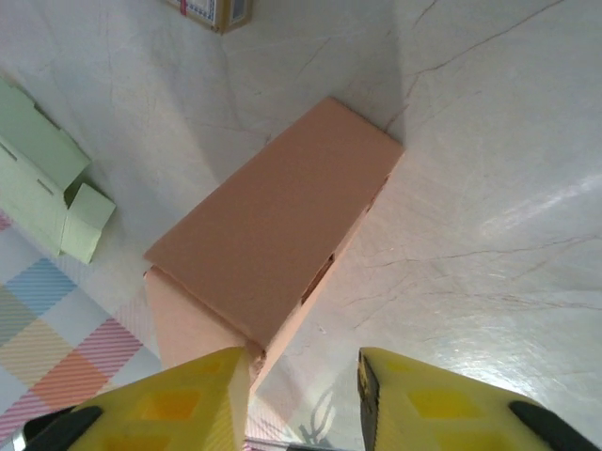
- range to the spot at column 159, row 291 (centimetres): 10.3
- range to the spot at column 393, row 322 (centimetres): 22.9
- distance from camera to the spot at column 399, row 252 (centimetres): 18.9
